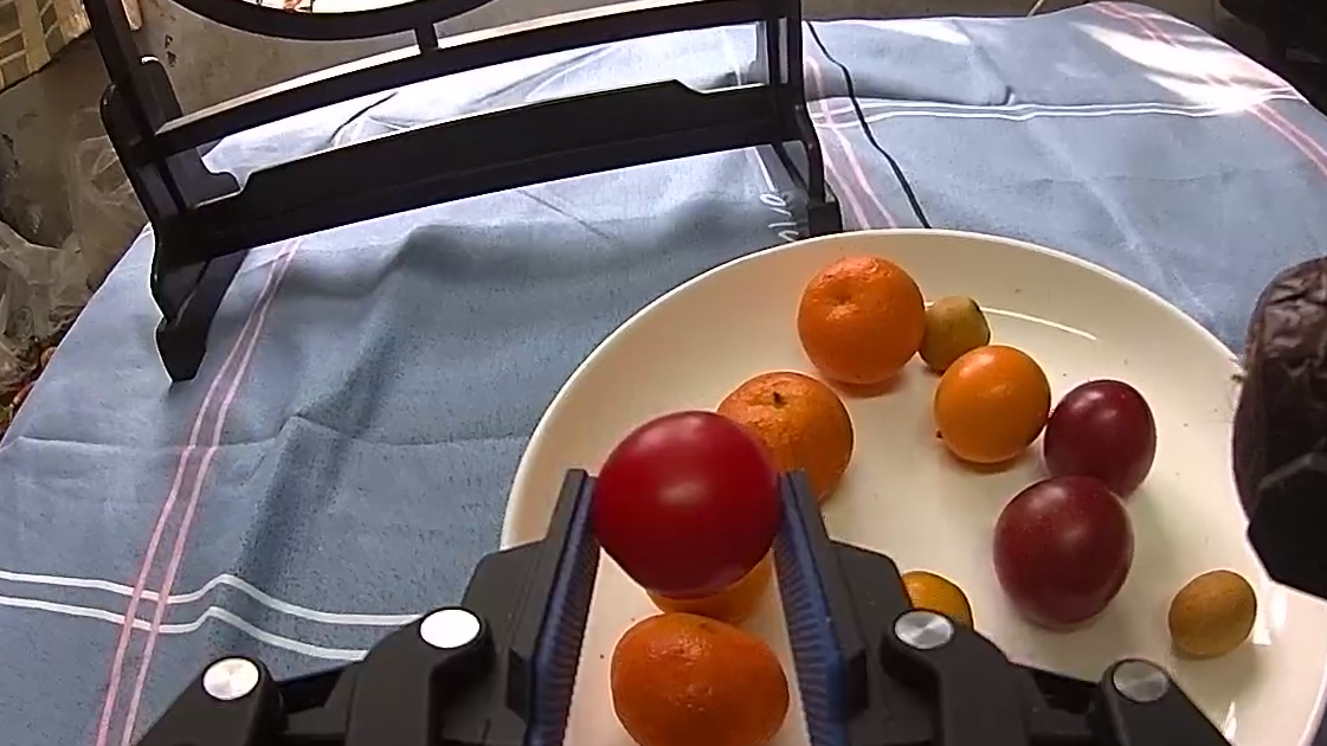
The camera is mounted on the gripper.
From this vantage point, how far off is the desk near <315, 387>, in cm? 27.5 centimeters
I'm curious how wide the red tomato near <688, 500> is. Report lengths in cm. 2.9 centimeters
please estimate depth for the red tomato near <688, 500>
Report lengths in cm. 10.3 centimeters
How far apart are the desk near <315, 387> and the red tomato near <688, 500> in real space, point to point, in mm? 230 millimeters
